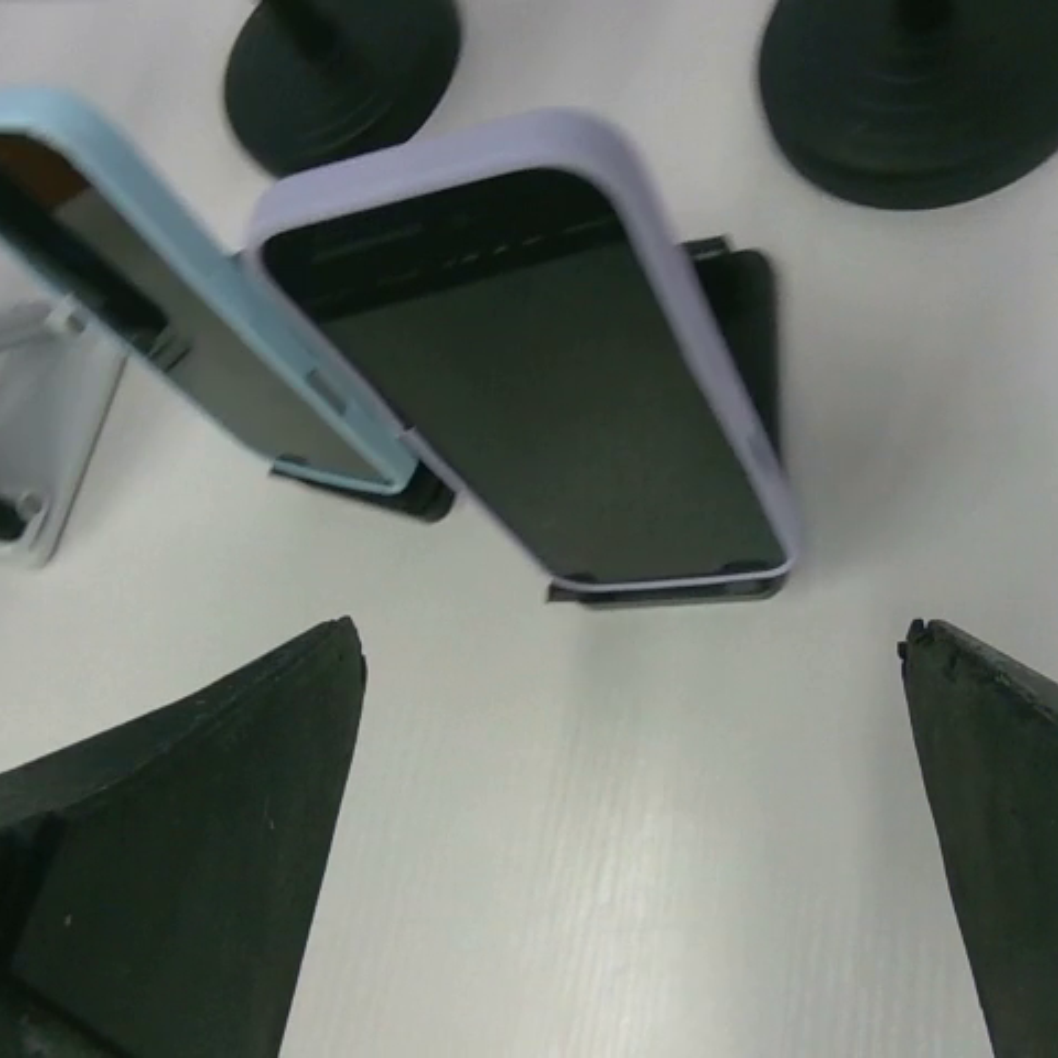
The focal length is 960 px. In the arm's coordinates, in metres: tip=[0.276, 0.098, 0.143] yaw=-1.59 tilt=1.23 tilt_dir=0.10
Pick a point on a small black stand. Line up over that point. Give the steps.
Small black stand: pixel (732, 270)
Where the gripper would land: (794, 730)
Error right in the image ~ -0.011 m
Error up in the image ~ 0.147 m
Image right, in the arm's axes = (cos(yaw), sin(yaw)) = (cos(-1.59), sin(-1.59)) = (-0.019, -1.000)
Image up, in the arm's axes = (-sin(yaw), cos(yaw)) = (1.000, -0.019)
Move = error right * image right + error up * image up = -0.011 * (-0.019, -1.000) + 0.147 * (1.000, -0.019) = (0.147, 0.008) m
New position = tip + move = (0.276, 0.098) + (0.147, 0.008) = (0.423, 0.106) m
Distance to move = sqrt(0.147**2 + 0.008**2) = 0.147 m
Lined up before moving (within 0.02 m)? 0.147 >= 0.02, so no
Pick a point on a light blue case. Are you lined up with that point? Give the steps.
Light blue case: pixel (45, 115)
Where the gripper would land: (794, 730)
Error right in the image ~ -0.116 m
Error up in the image ~ 0.111 m
Image right, in the arm's axes = (cos(yaw), sin(yaw)) = (cos(-1.59), sin(-1.59)) = (-0.019, -1.000)
Image up, in the arm's axes = (-sin(yaw), cos(yaw)) = (1.000, -0.019)
Move = error right * image right + error up * image up = -0.116 * (-0.019, -1.000) + 0.111 * (1.000, -0.019) = (0.113, 0.114) m
New position = tip + move = (0.276, 0.098) + (0.113, 0.114) = (0.389, 0.212) m
Distance to move = sqrt(0.113**2 + 0.114**2) = 0.161 m
Lined up (within 0.02 m)? 0.161 >= 0.02, so no
